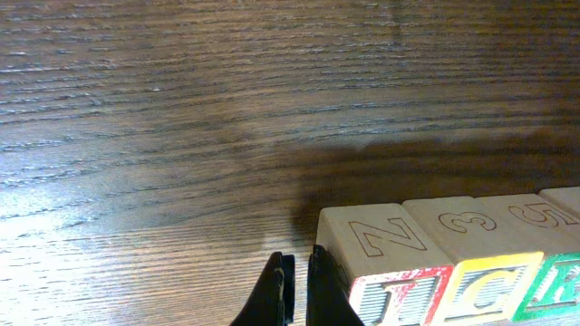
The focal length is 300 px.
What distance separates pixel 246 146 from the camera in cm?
8.6

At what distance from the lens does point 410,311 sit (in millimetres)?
86

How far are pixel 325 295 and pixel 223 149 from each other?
0.157 feet

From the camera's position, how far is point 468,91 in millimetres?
93

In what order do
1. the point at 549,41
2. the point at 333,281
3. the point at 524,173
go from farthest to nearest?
the point at 524,173, the point at 549,41, the point at 333,281

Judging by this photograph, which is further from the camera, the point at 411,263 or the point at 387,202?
the point at 387,202

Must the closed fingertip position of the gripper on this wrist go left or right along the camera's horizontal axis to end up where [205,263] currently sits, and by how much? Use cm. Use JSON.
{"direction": "left", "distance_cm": 2.9}

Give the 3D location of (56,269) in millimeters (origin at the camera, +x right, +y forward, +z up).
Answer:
(-74, 92, -34)

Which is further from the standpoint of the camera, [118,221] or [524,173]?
[524,173]

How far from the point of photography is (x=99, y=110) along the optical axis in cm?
7.4

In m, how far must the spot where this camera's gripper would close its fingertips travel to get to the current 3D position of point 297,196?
0.02

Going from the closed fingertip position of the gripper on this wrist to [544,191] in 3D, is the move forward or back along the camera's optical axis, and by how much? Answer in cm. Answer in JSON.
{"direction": "forward", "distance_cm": 2.0}

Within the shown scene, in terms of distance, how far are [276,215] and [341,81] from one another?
4.7cm

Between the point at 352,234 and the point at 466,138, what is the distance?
0.172 feet

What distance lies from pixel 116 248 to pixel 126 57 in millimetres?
59

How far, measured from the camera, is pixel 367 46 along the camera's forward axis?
8.0cm

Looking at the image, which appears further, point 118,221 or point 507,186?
point 507,186

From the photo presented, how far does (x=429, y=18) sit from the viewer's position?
80 mm

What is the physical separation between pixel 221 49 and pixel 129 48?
0.85 inches

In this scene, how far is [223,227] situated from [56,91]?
0.191 feet

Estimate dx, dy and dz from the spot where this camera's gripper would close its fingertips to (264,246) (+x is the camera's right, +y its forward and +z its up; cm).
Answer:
(-0.8, 0.9, 0.4)

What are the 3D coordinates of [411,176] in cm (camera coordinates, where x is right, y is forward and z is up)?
(4.3, 10.3, -0.4)

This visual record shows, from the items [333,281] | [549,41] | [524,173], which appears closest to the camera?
[333,281]

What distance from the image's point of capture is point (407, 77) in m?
0.09

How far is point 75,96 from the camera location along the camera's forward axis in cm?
7.2

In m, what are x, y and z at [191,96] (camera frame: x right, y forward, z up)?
(-0.026, 0.077, 0.018)

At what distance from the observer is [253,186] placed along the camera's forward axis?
93 millimetres
